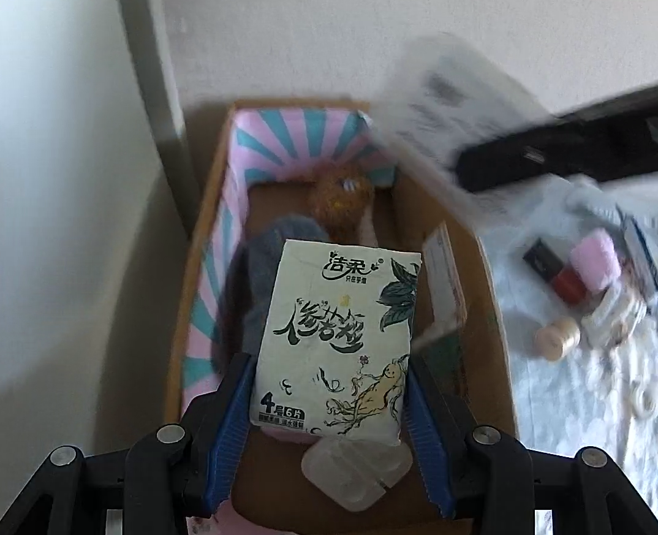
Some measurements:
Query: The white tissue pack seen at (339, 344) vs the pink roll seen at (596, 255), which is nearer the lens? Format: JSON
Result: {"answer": "white tissue pack"}
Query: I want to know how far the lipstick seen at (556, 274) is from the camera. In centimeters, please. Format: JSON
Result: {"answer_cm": 33.1}
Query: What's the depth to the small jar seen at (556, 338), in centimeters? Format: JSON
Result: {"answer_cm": 28.7}
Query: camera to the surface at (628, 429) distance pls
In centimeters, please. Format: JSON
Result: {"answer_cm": 25.2}
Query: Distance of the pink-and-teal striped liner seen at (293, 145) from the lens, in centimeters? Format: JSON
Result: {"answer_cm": 33.6}
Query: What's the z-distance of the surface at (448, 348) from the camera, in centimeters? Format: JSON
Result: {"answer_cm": 23.0}
